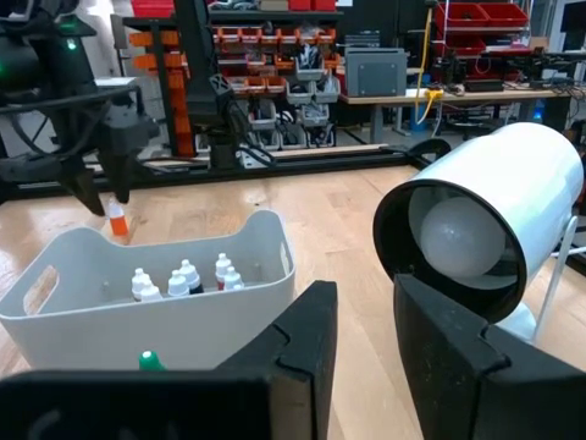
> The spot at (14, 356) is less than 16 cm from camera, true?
No
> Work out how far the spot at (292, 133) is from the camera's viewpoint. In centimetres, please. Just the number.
207.2
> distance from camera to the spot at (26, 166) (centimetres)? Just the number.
40.2
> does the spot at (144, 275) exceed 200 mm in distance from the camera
Yes
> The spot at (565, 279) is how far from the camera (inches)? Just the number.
15.6
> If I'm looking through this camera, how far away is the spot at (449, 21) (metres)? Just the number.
2.976
